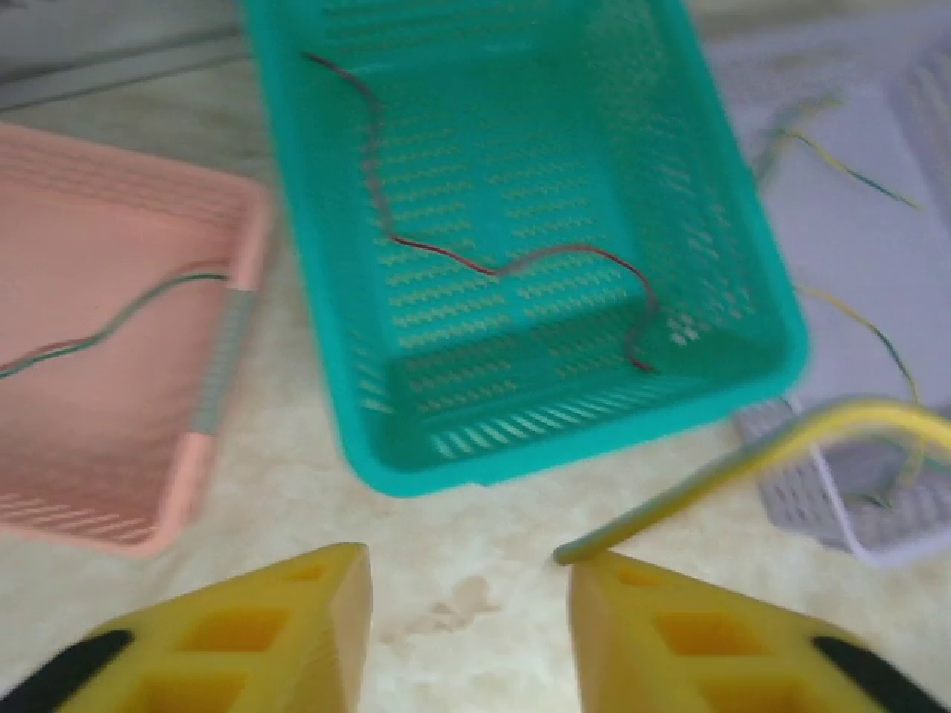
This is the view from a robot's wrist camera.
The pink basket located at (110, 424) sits 0.370 m from the camera.
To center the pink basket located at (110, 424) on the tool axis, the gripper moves 0.229 m to the left and 0.126 m down.
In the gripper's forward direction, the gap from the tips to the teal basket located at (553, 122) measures 0.415 m.
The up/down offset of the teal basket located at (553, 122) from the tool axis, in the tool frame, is 0.040 m up.
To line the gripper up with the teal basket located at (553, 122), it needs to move 0.064 m to the right.
